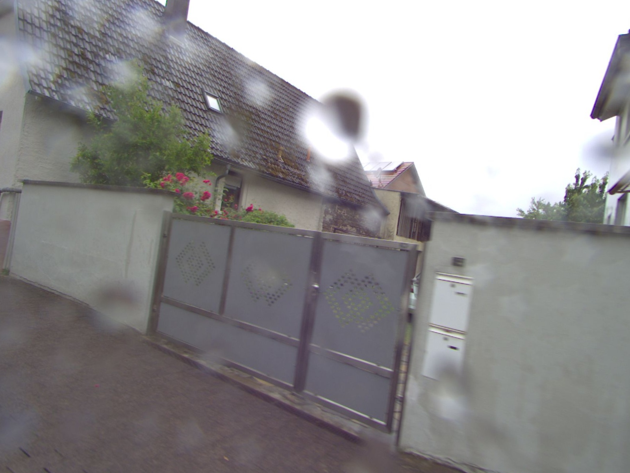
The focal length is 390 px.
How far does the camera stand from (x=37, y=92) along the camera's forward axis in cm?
791

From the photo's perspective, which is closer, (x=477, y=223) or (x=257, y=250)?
(x=257, y=250)

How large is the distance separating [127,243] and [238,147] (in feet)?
23.7

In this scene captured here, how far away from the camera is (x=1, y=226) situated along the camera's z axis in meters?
8.00

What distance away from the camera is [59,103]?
8063mm

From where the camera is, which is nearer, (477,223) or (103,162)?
(103,162)

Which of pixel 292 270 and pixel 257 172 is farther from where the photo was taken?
pixel 257 172

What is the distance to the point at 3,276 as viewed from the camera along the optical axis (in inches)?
310

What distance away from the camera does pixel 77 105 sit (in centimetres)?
838

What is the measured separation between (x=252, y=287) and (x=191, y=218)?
214 cm

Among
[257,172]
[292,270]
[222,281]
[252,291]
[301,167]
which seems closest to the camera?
[292,270]

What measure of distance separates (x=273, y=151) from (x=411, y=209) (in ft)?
25.5

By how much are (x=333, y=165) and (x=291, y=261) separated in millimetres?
13424

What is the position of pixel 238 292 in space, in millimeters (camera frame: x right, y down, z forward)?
(-850, 596, 4344)

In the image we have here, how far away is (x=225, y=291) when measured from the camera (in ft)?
14.7

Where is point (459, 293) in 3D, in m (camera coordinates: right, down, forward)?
(1.11, 0.42, 2.92)

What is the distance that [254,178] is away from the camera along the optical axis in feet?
41.2

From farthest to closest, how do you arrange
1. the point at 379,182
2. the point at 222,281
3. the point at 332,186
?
the point at 379,182
the point at 332,186
the point at 222,281

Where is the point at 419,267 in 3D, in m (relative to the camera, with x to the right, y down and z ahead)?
(5.46, 1.55, 19.97)

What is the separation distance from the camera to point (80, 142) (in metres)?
8.87

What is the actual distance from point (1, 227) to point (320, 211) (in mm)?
9504

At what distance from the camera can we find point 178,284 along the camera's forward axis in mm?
4925

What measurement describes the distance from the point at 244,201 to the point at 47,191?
18.9ft
